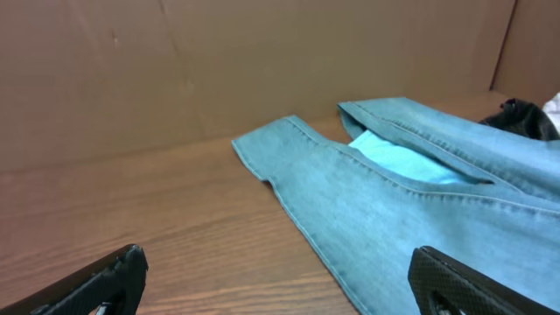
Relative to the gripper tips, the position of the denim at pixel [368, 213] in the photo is higher.
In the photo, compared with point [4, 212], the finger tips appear lower.
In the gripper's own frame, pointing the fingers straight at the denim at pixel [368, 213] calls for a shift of 12.2 centimetres right and 15.9 centimetres down.
